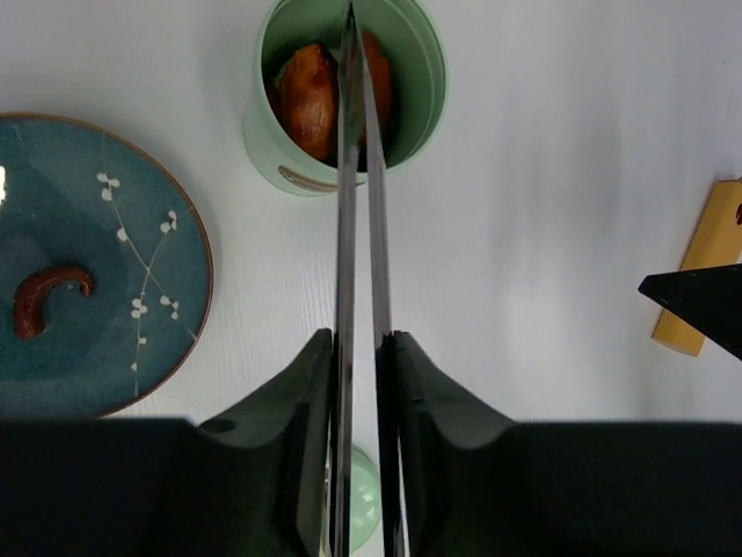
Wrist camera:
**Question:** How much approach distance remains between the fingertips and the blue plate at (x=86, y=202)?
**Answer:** around 17.0 cm

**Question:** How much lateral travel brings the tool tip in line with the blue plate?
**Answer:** 20.6 cm left

